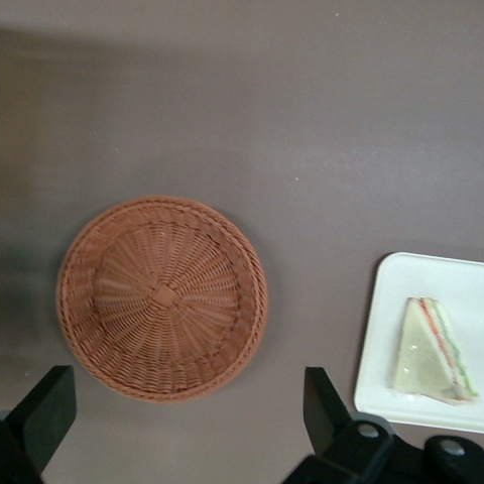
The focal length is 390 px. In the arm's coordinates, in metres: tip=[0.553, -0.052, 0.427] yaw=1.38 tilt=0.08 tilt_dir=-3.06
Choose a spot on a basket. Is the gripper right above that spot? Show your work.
Basket: at (163, 294)
Going straight down, the gripper lands at: (217, 258)
Error right in the image ≈ -0.080 m
Error up in the image ≈ -0.054 m
Image right, in the arm's axes = (cos(yaw), sin(yaw)) = (cos(1.38), sin(1.38)) = (0.190, 0.982)
Image up, in the arm's axes = (-sin(yaw), cos(yaw)) = (-0.982, 0.190)
Move = error right × image right + error up × image up = -0.080 × (0.190, 0.982) + (-0.054) × (-0.982, 0.190) = (0.038, -0.089) m
Goal = tip + move = (0.553, -0.052) + (0.038, -0.089) = (0.591, -0.141) m
Distance to move = √(0.038² + (-0.089)²) = 0.097 m
Lined up (within 0.02 m)? 0.097 ≥ 0.02, so no
